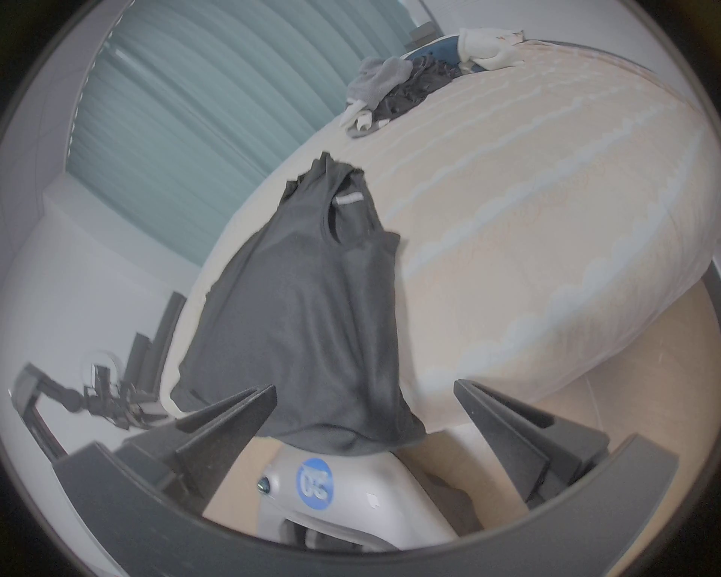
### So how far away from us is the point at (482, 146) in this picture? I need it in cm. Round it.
15 centimetres

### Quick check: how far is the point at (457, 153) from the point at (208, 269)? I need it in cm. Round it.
109 centimetres

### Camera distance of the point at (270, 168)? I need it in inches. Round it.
58 inches

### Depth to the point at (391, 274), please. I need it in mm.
141 millimetres

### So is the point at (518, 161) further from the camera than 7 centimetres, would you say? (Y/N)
Y

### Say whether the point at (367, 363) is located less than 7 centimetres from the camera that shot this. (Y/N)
N

